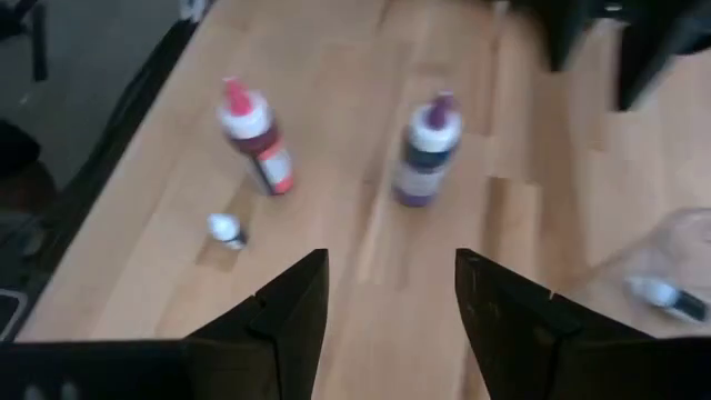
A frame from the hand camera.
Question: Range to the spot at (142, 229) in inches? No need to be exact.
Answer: The estimated depth of the spot at (142, 229) from the camera is 11 inches.

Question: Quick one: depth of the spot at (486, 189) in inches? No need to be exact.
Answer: From the lens, the spot at (486, 189) is about 12 inches away.

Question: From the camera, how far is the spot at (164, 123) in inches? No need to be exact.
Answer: The camera depth at the spot at (164, 123) is 13 inches.

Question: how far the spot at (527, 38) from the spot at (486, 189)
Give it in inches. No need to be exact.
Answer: Taking depth into account, the spot at (527, 38) and the spot at (486, 189) are 7 inches apart.

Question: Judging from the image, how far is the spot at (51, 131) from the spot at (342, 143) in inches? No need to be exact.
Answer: In the real scene, the spot at (51, 131) and the spot at (342, 143) are separated by 57 inches, point to point.

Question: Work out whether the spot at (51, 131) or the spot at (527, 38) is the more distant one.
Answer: Ranking the spot at (51, 131) and the spot at (527, 38) by depth, the farther comes out as the spot at (51, 131).

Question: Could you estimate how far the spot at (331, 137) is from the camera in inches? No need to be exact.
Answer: From the viewpoint of this photo, the spot at (331, 137) is 13 inches away.

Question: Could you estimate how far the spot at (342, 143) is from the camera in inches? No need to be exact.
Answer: The distance from the camera to the spot at (342, 143) is 13 inches.

